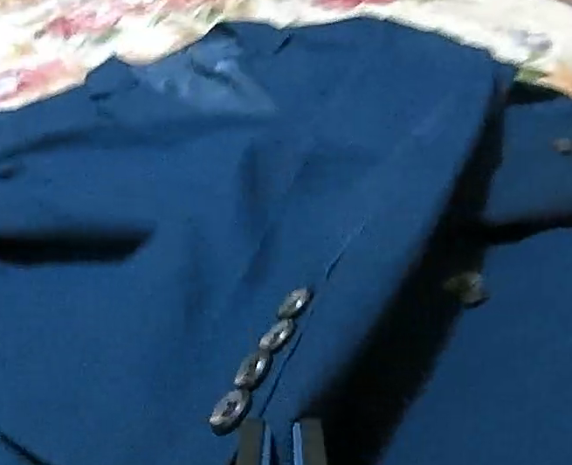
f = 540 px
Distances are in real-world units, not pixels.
Between point (x=244, y=124) and point (x=251, y=301), the distance is 7.5 inches.
Depth comparison of point (x=251, y=301) and point (x=244, y=124): the farther is point (x=244, y=124).
From where the picture was taken, point (x=15, y=67) is about 26.0 inches away.
The distance between the lens and point (x=527, y=187) is 10.1 inches.
The camera is separated from point (x=208, y=178) by 11.5 inches.
The z-distance from the camera to point (x=127, y=163) is 12.6 inches.
Looking through the camera, point (x=459, y=276) is about 8.6 inches away.
